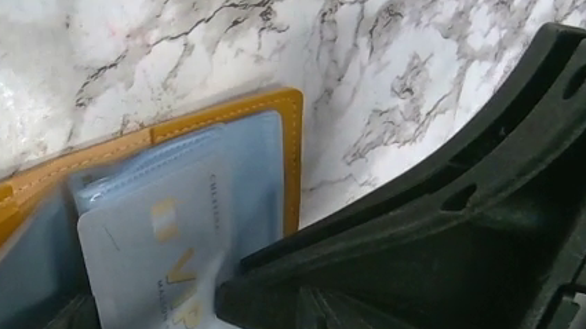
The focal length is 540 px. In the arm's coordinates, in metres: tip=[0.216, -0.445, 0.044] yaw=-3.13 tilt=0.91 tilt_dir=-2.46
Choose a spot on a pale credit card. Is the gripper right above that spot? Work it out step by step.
Pale credit card: at (156, 245)
Spot straight below the gripper: (174, 287)
Error right in the image ≈ -0.006 m
Error up in the image ≈ 0.015 m
Image right, in the arm's axes = (cos(yaw), sin(yaw)) = (cos(-3.13), sin(-3.13)) = (-1.000, -0.012)
Image up, in the arm's axes = (-sin(yaw), cos(yaw)) = (0.012, -1.000)
Move = error right * image right + error up * image up = -0.006 * (-1.000, -0.012) + 0.015 * (0.012, -1.000) = (0.006, -0.015) m
New position = tip + move = (0.216, -0.445) + (0.006, -0.015) = (0.222, -0.460) m
Length of the move = sqrt(0.006^2 + (-0.015)^2) = 0.016 m
Lined up (within 0.02 m)? 0.016 < 0.02, so yes
